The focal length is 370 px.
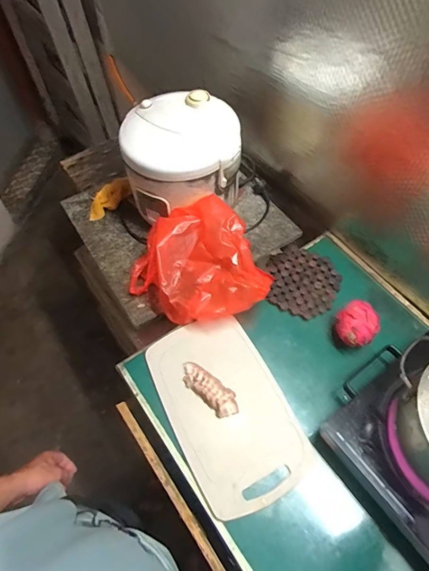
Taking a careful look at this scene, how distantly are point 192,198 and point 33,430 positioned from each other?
4.149 ft

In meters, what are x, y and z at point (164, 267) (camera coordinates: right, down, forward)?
(-0.103, -0.036, 0.751)

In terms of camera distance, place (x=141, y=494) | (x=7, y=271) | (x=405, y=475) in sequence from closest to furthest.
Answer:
(x=405, y=475), (x=141, y=494), (x=7, y=271)

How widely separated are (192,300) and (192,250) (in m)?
0.105

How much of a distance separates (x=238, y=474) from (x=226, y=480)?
0.023 m

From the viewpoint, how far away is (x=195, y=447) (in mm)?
661

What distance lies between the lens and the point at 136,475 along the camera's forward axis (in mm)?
1372

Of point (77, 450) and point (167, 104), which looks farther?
point (77, 450)

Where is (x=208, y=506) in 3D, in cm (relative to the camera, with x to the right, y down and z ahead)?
(-1.0, 36.8, 61.1)

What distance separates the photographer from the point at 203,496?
0.622m

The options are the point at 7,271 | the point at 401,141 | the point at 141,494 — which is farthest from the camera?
the point at 7,271

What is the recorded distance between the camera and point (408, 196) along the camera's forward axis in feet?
2.346

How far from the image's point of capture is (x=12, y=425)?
5.001 ft

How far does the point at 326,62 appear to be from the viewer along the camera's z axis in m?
0.696

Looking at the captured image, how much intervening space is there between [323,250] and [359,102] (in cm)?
32.9

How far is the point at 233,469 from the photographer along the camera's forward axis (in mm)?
638

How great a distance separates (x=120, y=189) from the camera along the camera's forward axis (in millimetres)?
955

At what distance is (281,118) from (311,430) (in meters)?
0.721

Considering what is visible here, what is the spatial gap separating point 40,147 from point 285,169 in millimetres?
1739

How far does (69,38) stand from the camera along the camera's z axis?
1391mm

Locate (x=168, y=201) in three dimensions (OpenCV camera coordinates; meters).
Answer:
(-0.101, -0.185, 0.809)

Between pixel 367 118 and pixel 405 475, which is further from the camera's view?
pixel 367 118

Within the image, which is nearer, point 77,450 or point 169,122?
point 169,122
